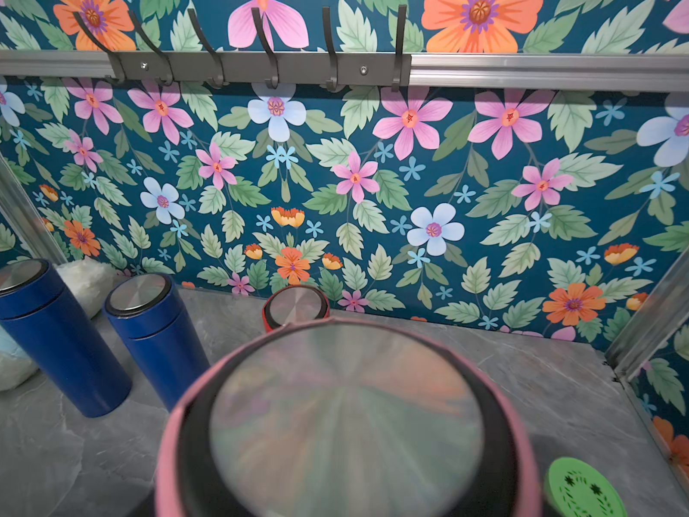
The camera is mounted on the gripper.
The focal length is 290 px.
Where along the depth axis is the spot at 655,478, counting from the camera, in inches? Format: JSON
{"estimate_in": 14.7}
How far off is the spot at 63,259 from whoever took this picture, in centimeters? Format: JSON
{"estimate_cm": 67.6}
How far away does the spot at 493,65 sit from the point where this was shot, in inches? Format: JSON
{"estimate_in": 12.3}
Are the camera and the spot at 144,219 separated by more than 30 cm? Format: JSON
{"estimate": true}
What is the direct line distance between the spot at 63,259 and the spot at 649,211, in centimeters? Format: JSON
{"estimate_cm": 112.1}
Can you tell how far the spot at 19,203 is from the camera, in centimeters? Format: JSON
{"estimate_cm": 57.3}
